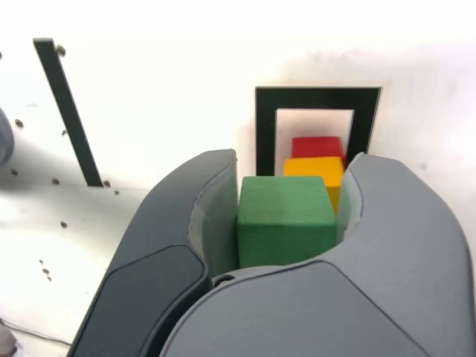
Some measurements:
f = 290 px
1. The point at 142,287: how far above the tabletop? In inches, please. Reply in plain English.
It's 7.9 inches up.
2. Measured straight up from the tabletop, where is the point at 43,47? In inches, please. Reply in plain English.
Its height is 0.0 inches.
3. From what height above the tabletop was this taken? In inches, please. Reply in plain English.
It's 9.5 inches up.
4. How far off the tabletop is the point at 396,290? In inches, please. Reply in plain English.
It's 7.9 inches up.
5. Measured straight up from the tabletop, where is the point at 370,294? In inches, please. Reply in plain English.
It's 7.9 inches up.
